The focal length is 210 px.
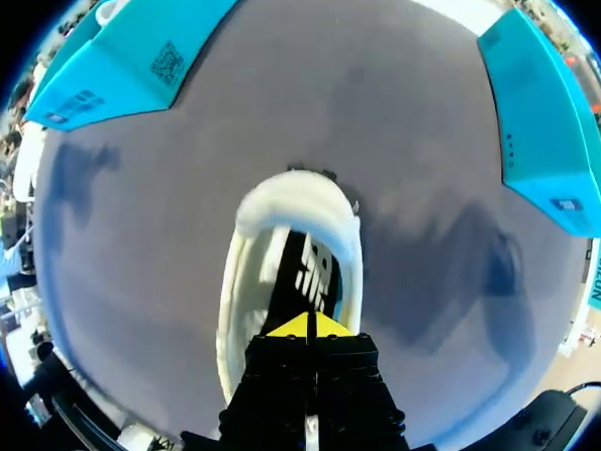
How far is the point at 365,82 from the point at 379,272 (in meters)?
0.192

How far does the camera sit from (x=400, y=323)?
184mm

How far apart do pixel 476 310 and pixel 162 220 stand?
0.377m

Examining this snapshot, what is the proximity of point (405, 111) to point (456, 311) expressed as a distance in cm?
22.8

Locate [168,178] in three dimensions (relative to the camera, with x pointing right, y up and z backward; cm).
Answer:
(-13.6, 4.9, -18.5)

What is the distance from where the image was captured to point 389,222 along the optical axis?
0.180m

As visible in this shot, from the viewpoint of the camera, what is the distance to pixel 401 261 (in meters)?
0.181

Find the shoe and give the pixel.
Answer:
(249, 291)

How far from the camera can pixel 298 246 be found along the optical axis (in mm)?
148

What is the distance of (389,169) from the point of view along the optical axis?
178mm

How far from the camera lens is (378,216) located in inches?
7.10

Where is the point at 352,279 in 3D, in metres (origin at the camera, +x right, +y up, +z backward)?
(0.029, -0.030, -0.113)

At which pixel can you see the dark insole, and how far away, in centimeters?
(314, 271), 14.1 centimeters

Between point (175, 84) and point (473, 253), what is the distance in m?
0.383

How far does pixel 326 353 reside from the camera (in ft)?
0.236

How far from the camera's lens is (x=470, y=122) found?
172mm
